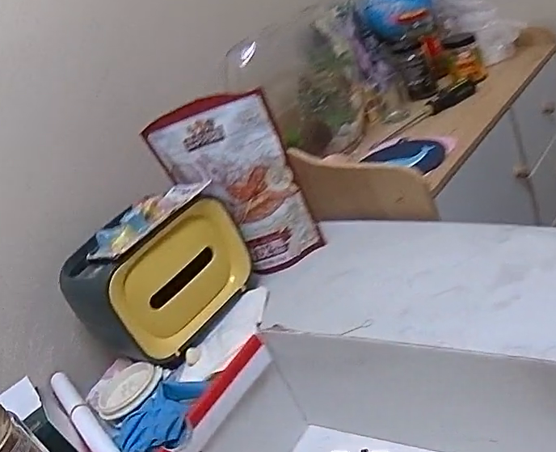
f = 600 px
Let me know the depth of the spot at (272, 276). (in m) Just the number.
0.754
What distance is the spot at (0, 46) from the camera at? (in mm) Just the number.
685
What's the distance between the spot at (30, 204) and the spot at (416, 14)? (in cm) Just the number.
75.6
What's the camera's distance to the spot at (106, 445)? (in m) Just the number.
0.570
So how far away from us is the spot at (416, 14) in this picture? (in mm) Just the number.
1072
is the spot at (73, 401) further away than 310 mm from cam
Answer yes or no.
Yes.
